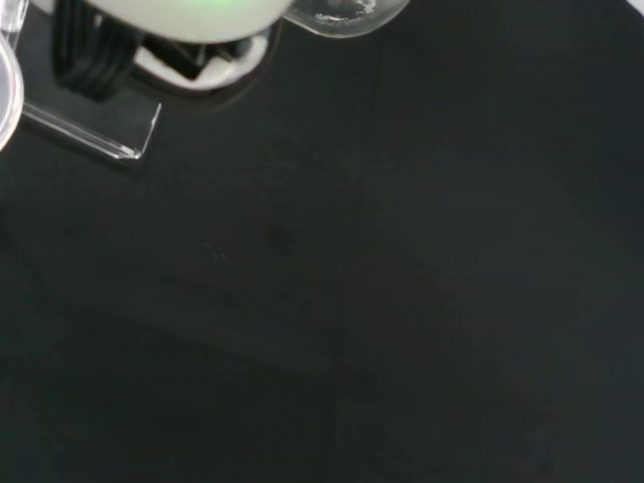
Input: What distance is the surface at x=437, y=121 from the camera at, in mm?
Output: about 581 millimetres
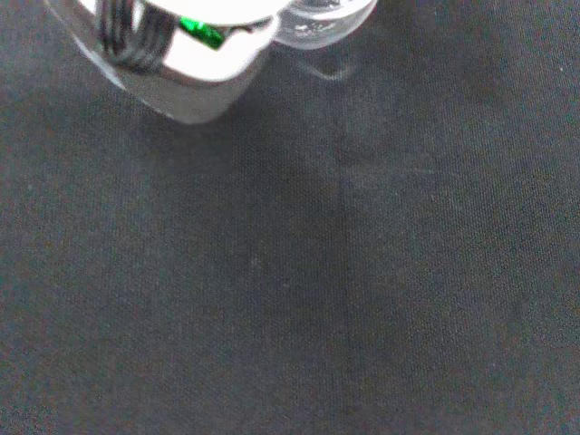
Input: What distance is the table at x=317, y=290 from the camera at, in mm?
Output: about 130 millimetres
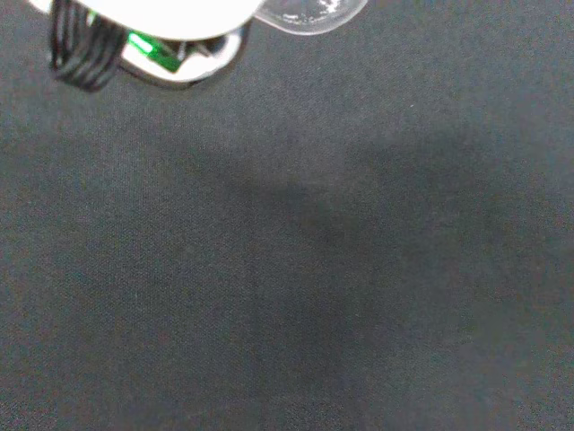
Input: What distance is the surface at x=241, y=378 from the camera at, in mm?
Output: about 173 millimetres
